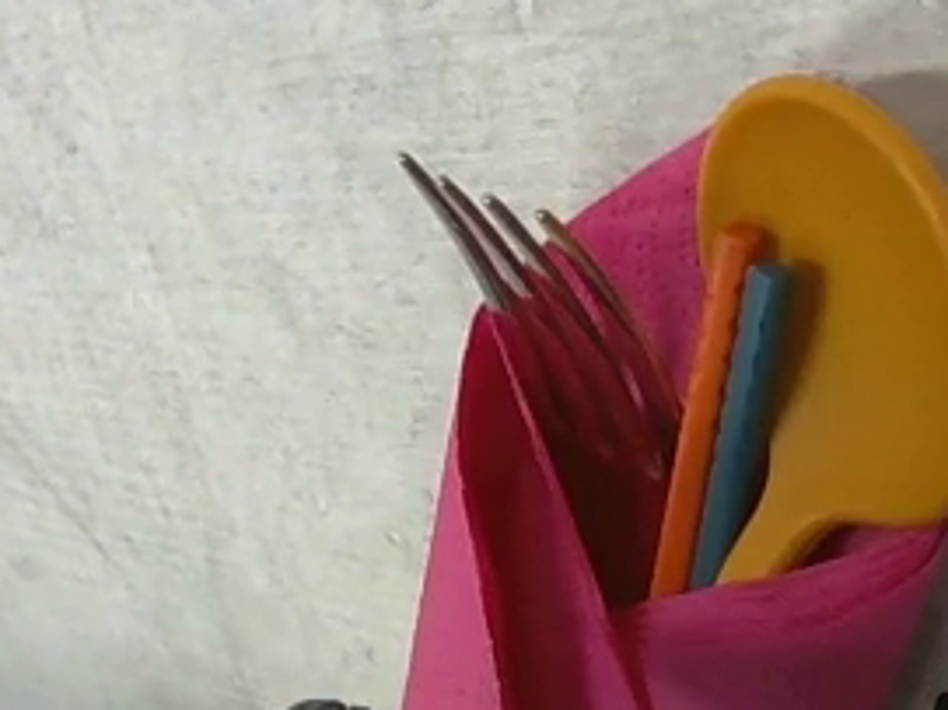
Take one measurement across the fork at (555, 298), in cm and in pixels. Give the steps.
Actual size ≈ 1.2 cm
Edge pixels: (511, 325), (604, 270)
Size in pixels = √((604 − 511)² + (325 − 270)²) = 108 px
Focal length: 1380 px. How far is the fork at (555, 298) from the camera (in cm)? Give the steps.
Depth = focal length × actual size / size in pixels = 1380 × 1.2 / 108 = 15.3 cm
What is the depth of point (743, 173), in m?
0.128
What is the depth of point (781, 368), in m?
0.131
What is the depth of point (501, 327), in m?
0.153
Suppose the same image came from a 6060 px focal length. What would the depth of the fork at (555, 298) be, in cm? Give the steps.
Depth = focal length × actual size / size in pixels = 6060 × 1.2 / 108 = 67.3 cm
